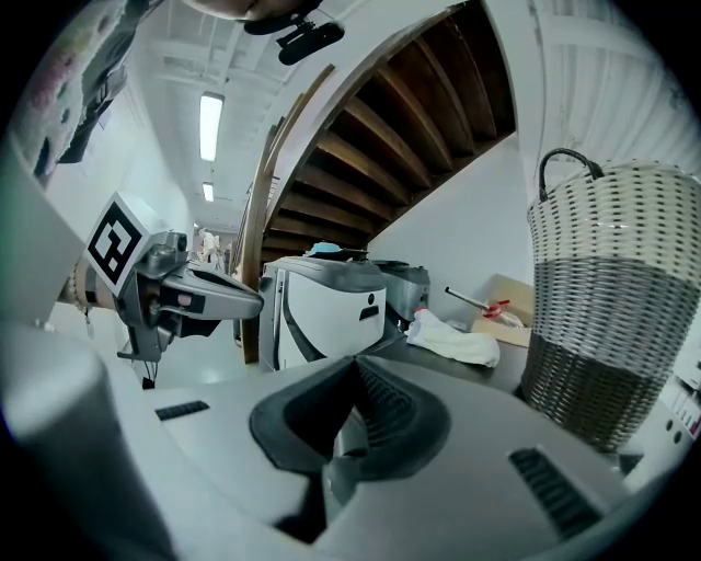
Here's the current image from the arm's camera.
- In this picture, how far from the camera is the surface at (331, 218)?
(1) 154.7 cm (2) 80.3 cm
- 1
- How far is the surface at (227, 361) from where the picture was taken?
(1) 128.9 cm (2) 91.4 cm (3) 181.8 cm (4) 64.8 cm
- 1
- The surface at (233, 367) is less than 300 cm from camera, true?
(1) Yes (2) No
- 1
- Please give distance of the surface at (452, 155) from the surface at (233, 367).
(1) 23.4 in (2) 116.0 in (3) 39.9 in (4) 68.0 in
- 2
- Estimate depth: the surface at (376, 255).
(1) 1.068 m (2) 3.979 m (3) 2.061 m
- 3
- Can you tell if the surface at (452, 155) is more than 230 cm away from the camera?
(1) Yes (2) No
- 2
